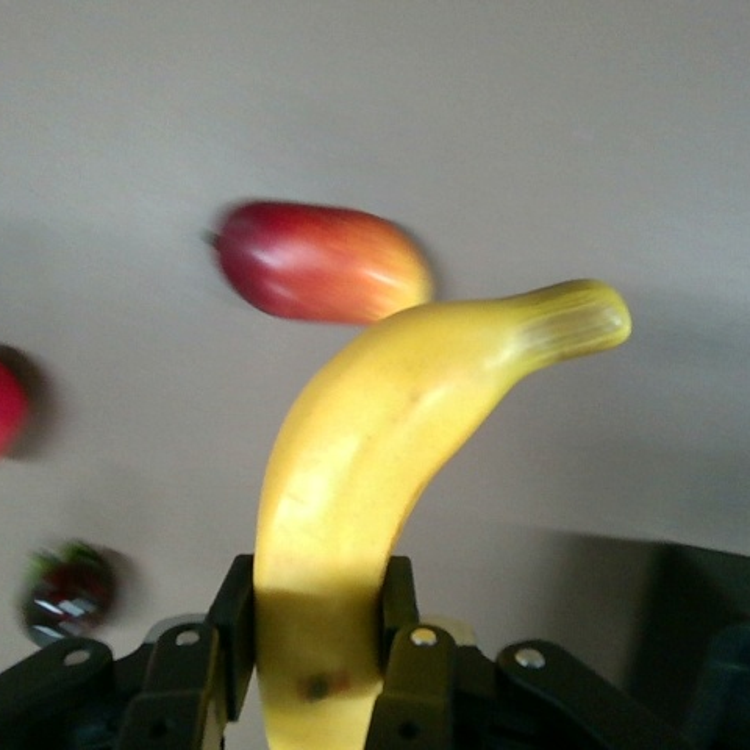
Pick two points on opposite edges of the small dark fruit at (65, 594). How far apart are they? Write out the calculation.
Real size ~ 5.7 cm
Edges: (24, 584), (112, 606)
Apparent size = sqrt((112 - 24)**2 + (606 - 584)**2) = 91 px
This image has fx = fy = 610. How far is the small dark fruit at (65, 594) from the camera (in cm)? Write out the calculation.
Depth = focal length * real size / apparent size = 610 * 5.7 / 91 = 38.2 cm
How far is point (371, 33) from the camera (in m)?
0.336
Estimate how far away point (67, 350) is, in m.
0.396
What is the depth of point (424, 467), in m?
0.134
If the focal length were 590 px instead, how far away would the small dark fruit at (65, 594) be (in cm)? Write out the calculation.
Depth = focal length * real size / apparent size = 590 * 5.7 / 91 = 37.0 cm
